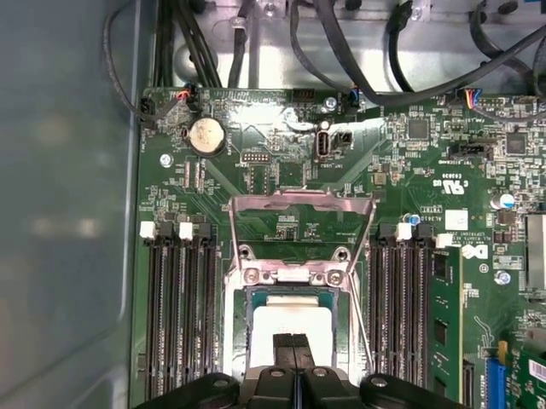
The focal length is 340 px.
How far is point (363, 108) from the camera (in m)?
0.20
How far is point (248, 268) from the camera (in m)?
0.19
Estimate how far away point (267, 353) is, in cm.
17.8
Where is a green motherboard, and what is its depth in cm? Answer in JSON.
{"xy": [300, 176], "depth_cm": 19.5}
